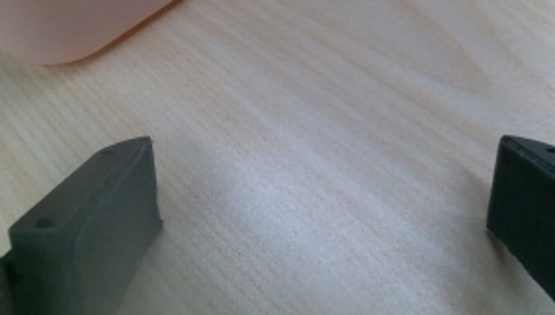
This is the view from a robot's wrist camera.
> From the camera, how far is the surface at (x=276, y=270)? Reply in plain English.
The distance from the camera to the surface at (x=276, y=270) is 10.1 cm.
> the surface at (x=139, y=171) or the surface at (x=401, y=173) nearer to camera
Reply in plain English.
Of the surface at (x=401, y=173) and the surface at (x=139, y=171), the one nearer the lens is the surface at (x=139, y=171).
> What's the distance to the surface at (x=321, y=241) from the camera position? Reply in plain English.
The surface at (x=321, y=241) has a depth from the camera of 10.4 cm.
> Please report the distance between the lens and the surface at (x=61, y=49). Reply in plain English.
The camera's distance to the surface at (x=61, y=49) comes out to 11.7 cm.
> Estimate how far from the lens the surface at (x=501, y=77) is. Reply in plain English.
Seen from the camera, the surface at (x=501, y=77) lies at a depth of 12.1 cm.
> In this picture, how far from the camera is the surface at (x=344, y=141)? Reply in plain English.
The depth of the surface at (x=344, y=141) is 11.5 cm.
